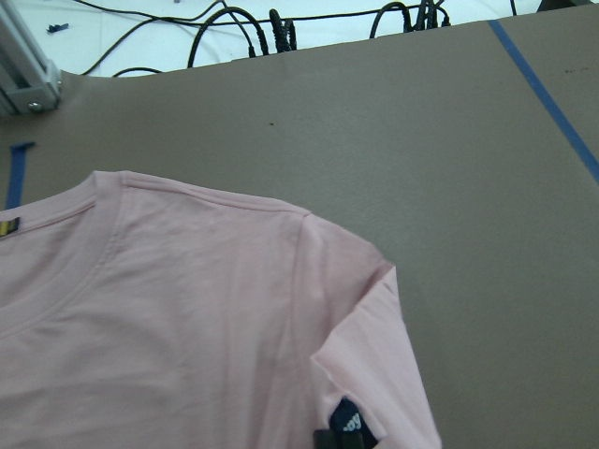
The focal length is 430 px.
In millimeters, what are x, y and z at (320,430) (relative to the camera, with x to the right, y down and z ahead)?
(8, 84, 176)

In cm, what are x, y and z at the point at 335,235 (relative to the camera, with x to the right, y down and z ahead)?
(2.2, 0.8, 27.9)

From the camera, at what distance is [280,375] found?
0.772 feet

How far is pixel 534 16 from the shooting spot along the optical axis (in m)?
0.396

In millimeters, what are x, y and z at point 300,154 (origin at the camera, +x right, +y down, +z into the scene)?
(0, -50, 315)

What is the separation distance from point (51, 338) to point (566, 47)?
0.451 metres

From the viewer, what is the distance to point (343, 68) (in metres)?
0.362

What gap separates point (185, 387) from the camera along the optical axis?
0.762 feet

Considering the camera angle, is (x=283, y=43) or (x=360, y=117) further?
(x=283, y=43)

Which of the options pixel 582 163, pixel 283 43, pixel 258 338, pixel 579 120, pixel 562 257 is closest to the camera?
pixel 258 338

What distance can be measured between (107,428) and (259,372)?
0.270ft

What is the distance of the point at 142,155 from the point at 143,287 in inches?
4.15

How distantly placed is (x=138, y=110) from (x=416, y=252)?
0.236 metres

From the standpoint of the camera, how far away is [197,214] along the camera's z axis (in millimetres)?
288

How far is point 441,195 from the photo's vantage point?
29.5 cm

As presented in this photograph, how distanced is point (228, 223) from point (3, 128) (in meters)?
0.200

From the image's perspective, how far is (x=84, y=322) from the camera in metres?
0.252

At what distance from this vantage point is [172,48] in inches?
21.36

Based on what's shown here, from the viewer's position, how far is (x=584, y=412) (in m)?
0.224

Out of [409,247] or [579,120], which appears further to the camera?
[579,120]

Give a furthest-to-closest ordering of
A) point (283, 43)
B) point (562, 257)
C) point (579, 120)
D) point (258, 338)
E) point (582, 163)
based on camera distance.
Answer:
point (283, 43) → point (579, 120) → point (582, 163) → point (562, 257) → point (258, 338)

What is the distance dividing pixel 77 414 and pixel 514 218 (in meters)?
0.284

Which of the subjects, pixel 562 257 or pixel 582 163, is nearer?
pixel 562 257
